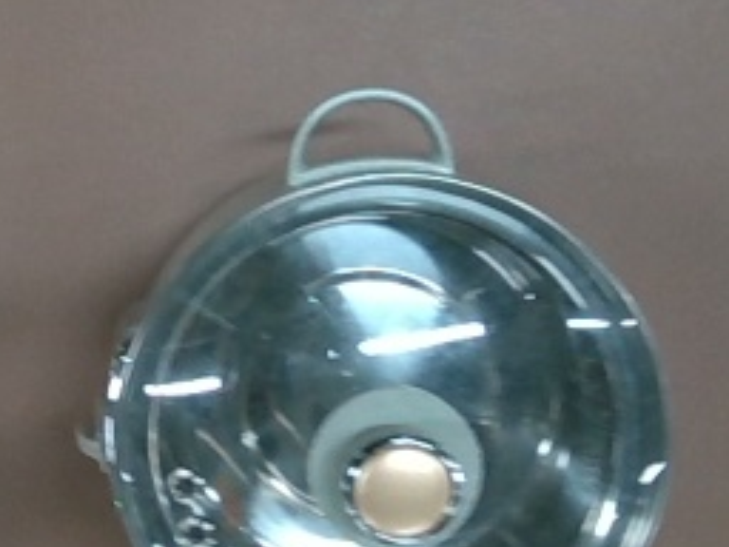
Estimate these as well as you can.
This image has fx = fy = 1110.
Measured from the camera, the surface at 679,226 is 62.0cm away.
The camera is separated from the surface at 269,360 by 56.6cm.
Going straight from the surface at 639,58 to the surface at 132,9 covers 27.1cm.
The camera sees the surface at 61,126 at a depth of 58.3cm.
